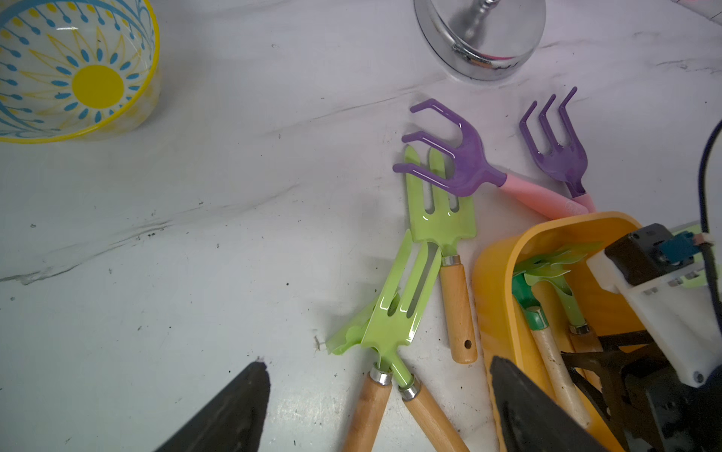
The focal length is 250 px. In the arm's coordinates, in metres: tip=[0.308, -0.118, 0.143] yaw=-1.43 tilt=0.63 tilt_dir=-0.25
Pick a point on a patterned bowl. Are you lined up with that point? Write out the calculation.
Patterned bowl: pixel (79, 79)
Where the gripper would land if lowered vertically: (333, 305)
Gap right in the image: about -0.185 m
Gap up in the image: about 0.160 m
Image right, in the arm's axes = (cos(yaw), sin(yaw)) = (cos(-1.43), sin(-1.43)) = (0.140, -0.990)
Image up, in the arm's axes = (-sin(yaw), cos(yaw)) = (0.990, 0.140)
Move = gap right * image right + gap up * image up = -0.185 * (0.140, -0.990) + 0.160 * (0.990, 0.140) = (0.133, 0.206) m
Target = tip + move = (0.308, -0.118) + (0.133, 0.206) = (0.441, 0.088) m
Length of the move = sqrt(0.133^2 + 0.206^2) = 0.245 m
Lined up (within 0.02 m)? 0.245 >= 0.02, so no
